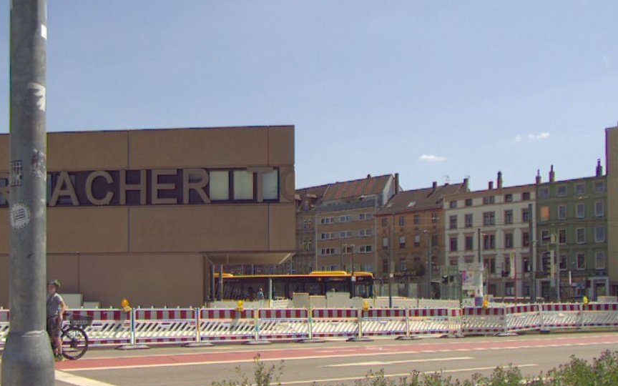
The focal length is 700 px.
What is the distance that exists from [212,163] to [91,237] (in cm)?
548

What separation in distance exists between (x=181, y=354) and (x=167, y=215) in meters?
13.1

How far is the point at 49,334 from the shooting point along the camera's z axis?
1366 cm

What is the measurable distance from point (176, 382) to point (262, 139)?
17.7 metres

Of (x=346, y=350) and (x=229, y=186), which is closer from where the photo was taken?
(x=346, y=350)

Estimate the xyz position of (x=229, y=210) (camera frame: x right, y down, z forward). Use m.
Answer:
(-3.08, 0.63, 27.18)

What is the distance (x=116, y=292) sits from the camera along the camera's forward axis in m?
26.3

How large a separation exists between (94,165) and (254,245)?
6.95m

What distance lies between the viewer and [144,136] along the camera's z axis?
2721 centimetres

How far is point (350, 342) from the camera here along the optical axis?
1922 centimetres

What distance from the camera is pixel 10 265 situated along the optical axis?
1.88m

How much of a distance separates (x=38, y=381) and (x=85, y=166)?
59.9ft

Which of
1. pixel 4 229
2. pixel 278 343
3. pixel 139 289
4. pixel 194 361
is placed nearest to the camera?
pixel 4 229

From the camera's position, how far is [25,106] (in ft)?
6.46

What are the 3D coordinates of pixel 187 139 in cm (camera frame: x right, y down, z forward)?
(-474, -202, 2732)

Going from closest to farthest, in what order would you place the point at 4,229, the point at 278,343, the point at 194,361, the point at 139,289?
the point at 4,229 < the point at 194,361 < the point at 278,343 < the point at 139,289

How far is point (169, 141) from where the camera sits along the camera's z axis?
1074 inches

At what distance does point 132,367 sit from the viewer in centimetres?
1225

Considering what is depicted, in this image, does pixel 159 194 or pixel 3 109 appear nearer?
pixel 3 109

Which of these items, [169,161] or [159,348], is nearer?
[159,348]

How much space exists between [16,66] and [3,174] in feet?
1.02

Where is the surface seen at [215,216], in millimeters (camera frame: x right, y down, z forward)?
(-3596, 853, 27084)

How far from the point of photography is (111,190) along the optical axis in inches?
1066
